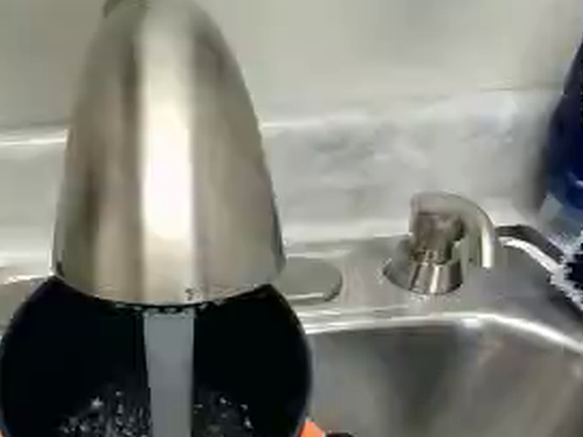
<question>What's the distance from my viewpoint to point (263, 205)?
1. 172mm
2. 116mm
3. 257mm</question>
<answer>2. 116mm</answer>
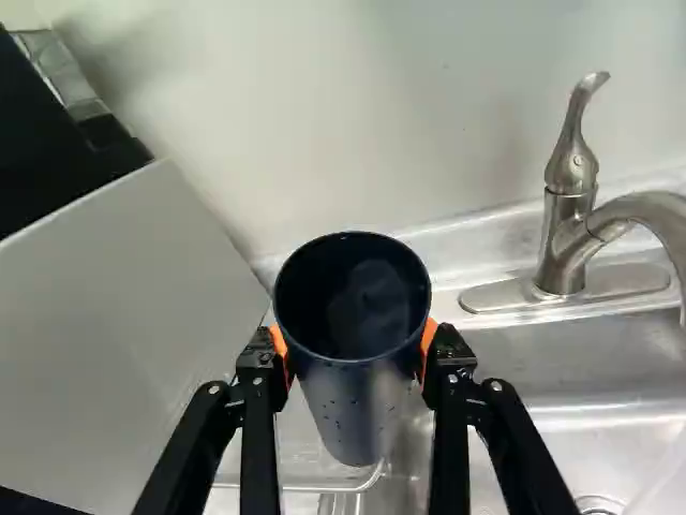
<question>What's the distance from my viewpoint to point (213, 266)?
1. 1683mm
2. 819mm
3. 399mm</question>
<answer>3. 399mm</answer>
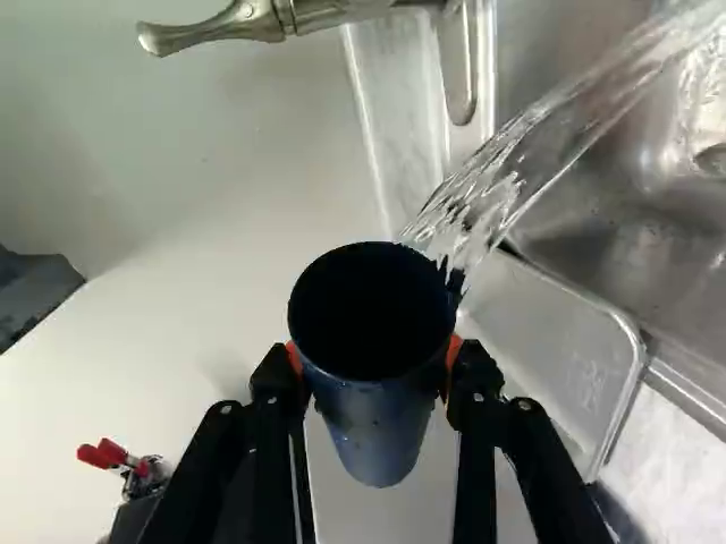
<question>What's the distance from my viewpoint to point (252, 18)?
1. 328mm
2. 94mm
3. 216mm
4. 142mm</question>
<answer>3. 216mm</answer>
